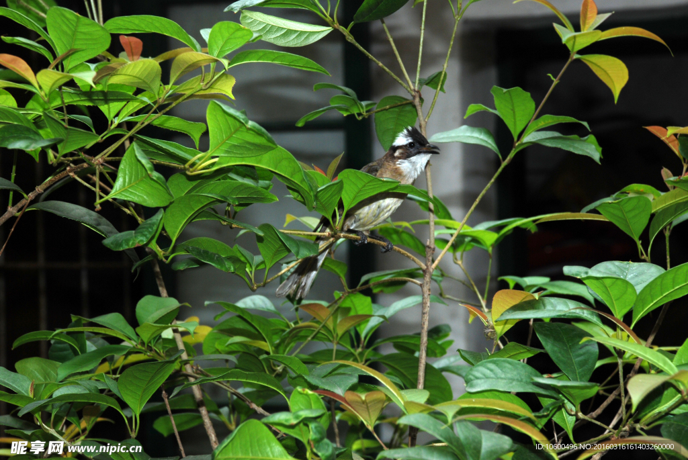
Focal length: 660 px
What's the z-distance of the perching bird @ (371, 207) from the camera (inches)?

19.7 inches

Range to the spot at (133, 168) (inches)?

10.7 inches

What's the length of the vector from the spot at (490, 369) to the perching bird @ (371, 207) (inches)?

9.6 inches

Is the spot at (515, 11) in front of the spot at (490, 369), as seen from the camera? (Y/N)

N

